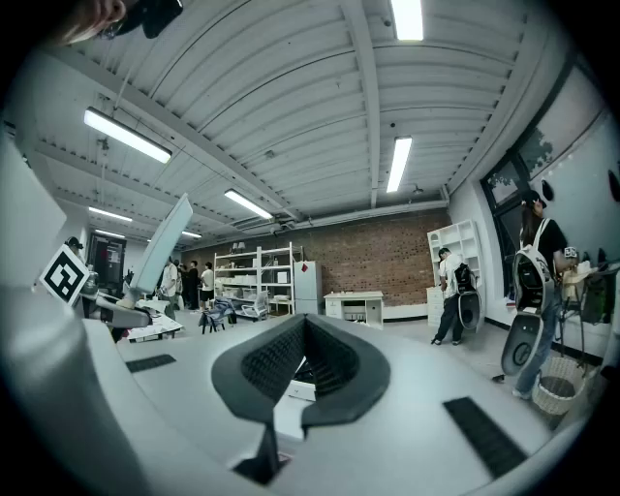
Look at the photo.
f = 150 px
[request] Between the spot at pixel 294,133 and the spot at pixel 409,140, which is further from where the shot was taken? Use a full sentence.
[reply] Of the pair the spot at pixel 409,140 and the spot at pixel 294,133, the one farther out is the spot at pixel 294,133.
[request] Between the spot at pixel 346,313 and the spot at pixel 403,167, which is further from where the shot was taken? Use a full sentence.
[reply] Of the pair the spot at pixel 403,167 and the spot at pixel 346,313, the one farther out is the spot at pixel 346,313.
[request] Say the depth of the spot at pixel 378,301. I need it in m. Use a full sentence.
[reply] From the lens, the spot at pixel 378,301 is about 2.75 meters away.
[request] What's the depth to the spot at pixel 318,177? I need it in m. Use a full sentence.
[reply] The range from the camera to the spot at pixel 318,177 is 2.54 meters.
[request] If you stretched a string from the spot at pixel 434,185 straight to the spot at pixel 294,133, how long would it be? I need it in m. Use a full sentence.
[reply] The spot at pixel 434,185 and the spot at pixel 294,133 sit about 3.25 meters from each other.
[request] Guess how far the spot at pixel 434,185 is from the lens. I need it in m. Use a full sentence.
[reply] The distance between the lens and the spot at pixel 434,185 is 2.61 meters.
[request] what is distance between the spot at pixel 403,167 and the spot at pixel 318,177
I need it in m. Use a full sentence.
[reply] The straight-line distance between the spot at pixel 403,167 and the spot at pixel 318,177 is 1.43 meters.
